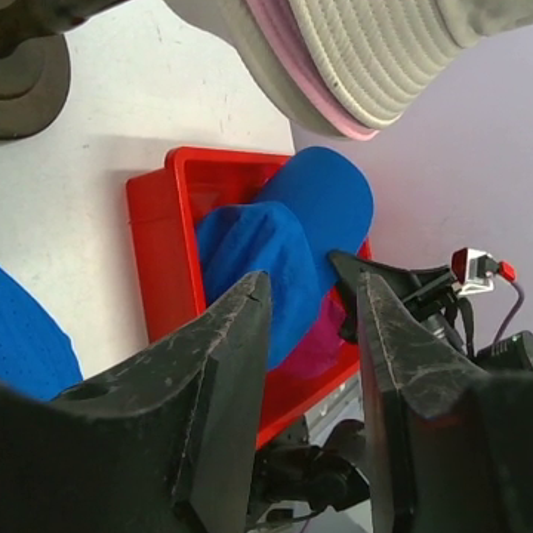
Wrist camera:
Scanning the photo from top to bottom, do you reach the pink hat at [259, 0] after the blue cap at [293, 230]?
=> no
If arms enter from the left and right edges of the photo and the nearer arm always does the grasp, should the right arm take the red tray at [165, 252]?
=> no
